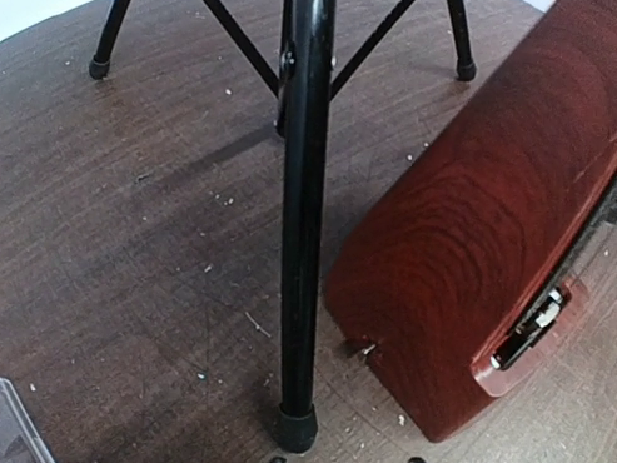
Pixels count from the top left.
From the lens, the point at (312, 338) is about 154 mm away.
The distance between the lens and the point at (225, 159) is 281 mm.
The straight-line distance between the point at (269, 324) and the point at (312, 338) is 67 mm.
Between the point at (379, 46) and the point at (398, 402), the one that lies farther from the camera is the point at (379, 46).
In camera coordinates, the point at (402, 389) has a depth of 188 mm.
